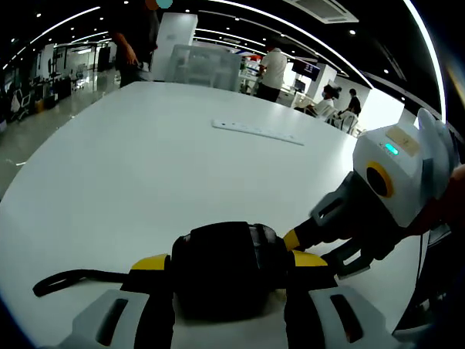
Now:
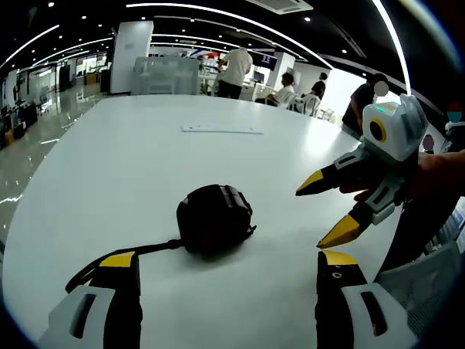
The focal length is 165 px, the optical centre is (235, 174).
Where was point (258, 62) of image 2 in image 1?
[301, 70]
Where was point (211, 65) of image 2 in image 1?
[253, 67]
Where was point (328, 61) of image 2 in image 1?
[368, 79]
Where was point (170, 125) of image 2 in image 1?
[199, 118]
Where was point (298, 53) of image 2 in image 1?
[340, 67]
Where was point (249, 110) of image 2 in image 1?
[286, 116]
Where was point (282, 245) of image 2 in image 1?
hidden
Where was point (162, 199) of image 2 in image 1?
[166, 207]
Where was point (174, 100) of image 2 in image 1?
[210, 94]
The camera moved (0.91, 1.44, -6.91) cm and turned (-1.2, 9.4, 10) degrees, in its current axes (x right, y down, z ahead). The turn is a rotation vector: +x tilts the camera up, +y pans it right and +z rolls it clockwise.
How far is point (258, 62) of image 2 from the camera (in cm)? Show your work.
Same point in image 1: (301, 70)
Lens distortion: too large to triangulate
Estimated depth ≈ 368.4 cm
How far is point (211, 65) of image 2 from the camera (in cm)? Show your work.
Same point in image 1: (253, 67)
Lens distortion: too large to triangulate
Estimated depth ≈ 528.0 cm
